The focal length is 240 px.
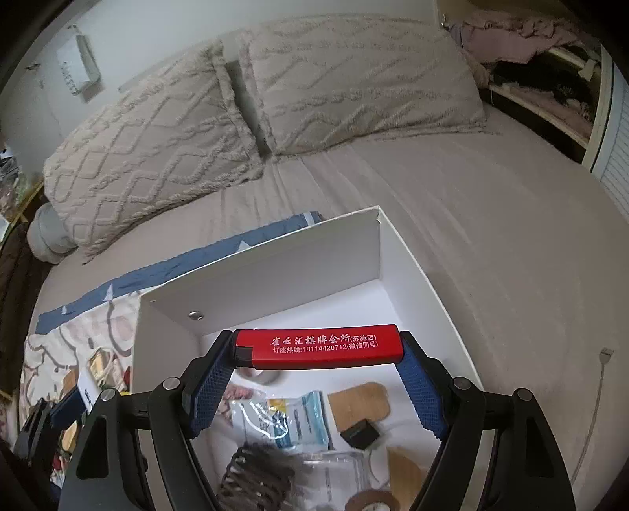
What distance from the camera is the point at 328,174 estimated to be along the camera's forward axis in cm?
46.7

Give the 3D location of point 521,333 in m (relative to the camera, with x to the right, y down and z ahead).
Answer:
(0.256, 0.079, 0.216)

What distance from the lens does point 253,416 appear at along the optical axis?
0.209 metres

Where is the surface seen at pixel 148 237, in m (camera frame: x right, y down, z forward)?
(-0.408, -0.080, 0.483)

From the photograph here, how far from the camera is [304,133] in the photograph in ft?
1.596

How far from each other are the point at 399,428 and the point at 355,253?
18.1 cm

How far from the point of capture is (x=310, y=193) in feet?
1.440

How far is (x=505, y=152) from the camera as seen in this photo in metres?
0.427

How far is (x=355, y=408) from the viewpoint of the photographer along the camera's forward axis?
0.204 metres

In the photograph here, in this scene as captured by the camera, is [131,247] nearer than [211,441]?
No

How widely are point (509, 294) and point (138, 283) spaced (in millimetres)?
587

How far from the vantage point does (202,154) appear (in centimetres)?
47.2

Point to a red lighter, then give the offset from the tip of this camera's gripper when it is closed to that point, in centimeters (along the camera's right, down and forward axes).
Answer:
(319, 347), offset (0.0, -0.5, -3.3)

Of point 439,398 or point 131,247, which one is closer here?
point 439,398

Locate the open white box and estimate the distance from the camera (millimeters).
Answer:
[393,252], 202 millimeters

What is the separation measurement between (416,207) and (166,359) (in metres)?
0.412

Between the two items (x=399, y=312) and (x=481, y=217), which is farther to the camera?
(x=481, y=217)

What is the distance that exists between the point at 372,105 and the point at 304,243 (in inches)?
18.42

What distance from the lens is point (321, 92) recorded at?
433 millimetres
